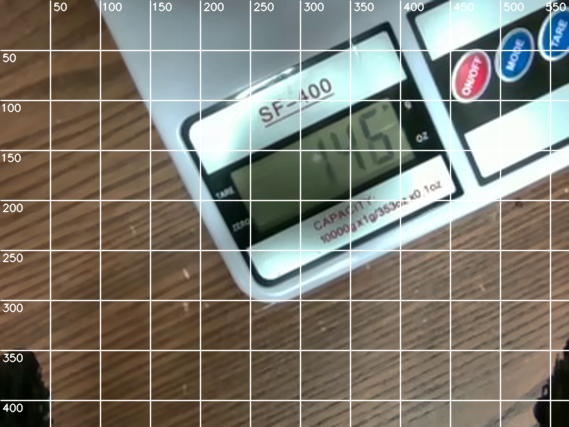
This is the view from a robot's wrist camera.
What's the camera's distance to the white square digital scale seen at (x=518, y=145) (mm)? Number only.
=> 157
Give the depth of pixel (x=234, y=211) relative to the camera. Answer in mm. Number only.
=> 159
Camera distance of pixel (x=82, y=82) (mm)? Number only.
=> 176
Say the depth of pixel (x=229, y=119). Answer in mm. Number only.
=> 155
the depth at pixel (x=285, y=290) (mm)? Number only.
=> 163
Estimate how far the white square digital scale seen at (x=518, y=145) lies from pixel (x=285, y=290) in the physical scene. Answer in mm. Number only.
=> 83
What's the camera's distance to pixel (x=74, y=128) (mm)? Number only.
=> 177
